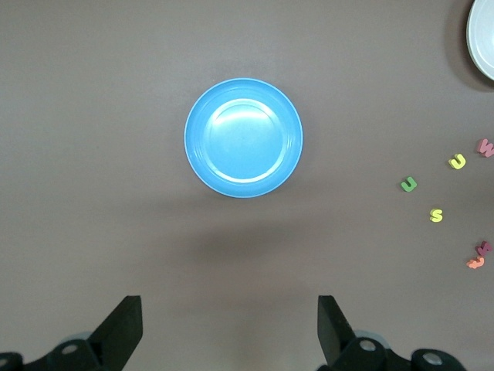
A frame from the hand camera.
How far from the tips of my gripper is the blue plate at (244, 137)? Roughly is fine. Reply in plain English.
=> About 0.38 meters.
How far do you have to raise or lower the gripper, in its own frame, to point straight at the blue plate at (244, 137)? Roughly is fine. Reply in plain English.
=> You'd move 0.12 meters up.
